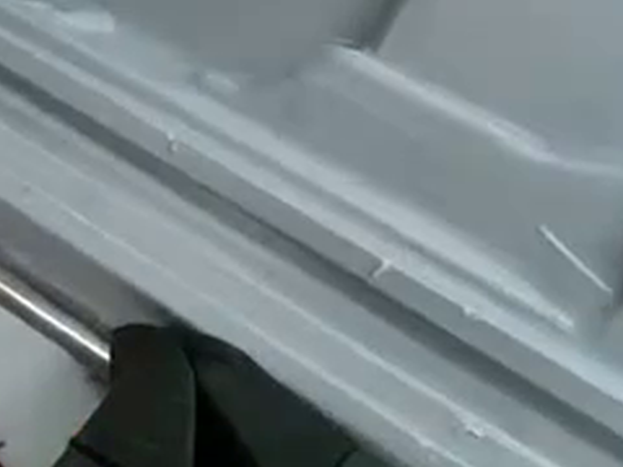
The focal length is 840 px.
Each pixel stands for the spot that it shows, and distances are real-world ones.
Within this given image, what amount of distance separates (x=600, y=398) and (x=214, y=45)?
70mm

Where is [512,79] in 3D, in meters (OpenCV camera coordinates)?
(0.026, -0.020, 0.121)

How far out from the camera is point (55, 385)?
11.1 centimetres

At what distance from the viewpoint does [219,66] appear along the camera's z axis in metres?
0.13

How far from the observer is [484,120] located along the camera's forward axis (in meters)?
0.12

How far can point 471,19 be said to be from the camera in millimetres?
122

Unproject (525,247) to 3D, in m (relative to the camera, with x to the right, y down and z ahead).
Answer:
(0.027, 0.002, 0.119)

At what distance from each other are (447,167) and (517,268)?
0.053 ft

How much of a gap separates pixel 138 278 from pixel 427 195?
41 millimetres

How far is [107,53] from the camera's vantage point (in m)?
0.13

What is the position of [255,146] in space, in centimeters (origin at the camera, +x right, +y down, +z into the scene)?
(-0.8, -1.2, 12.1)

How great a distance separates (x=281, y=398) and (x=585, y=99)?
0.197 feet

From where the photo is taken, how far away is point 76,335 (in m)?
0.11

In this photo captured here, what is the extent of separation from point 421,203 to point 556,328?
23mm

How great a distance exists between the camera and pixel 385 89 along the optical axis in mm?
122

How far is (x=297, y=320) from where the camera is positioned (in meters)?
0.11

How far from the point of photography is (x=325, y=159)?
0.12 metres
